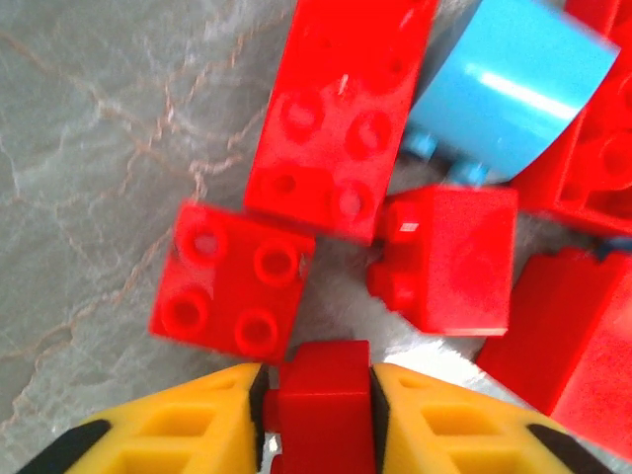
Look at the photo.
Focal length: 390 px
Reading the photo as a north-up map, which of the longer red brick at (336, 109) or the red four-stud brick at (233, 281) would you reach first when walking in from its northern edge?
the longer red brick
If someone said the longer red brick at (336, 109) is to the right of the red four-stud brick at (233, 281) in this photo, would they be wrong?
no
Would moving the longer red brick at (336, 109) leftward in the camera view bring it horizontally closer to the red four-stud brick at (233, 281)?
yes
